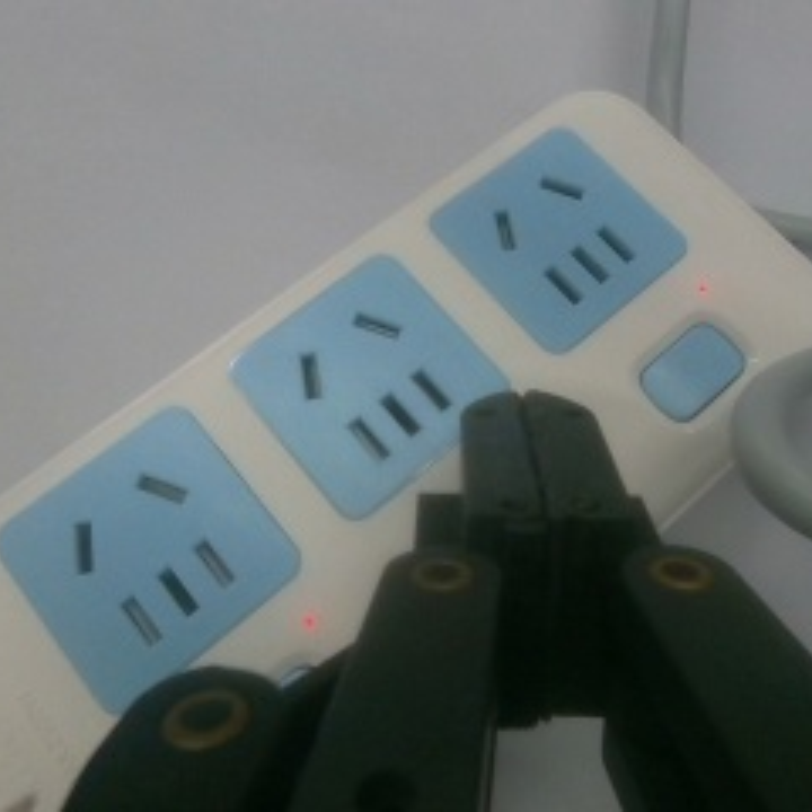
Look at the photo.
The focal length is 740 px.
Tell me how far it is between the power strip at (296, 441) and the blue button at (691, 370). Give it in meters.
about 0.06 metres
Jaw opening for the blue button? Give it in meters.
about 0.01 metres
